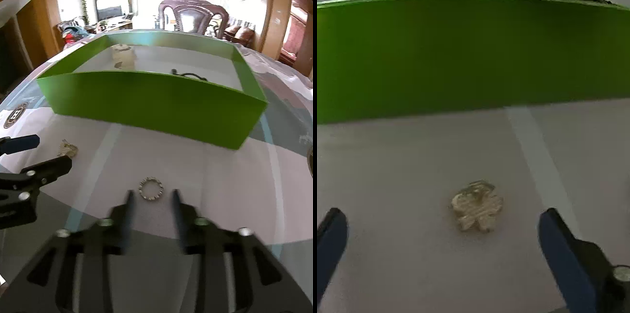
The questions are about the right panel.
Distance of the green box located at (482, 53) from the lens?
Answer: 13.2 cm
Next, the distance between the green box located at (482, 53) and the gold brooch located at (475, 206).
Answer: 6.6 cm
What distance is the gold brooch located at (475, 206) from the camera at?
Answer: 12.7 cm
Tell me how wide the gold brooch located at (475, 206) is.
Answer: 2.2 cm
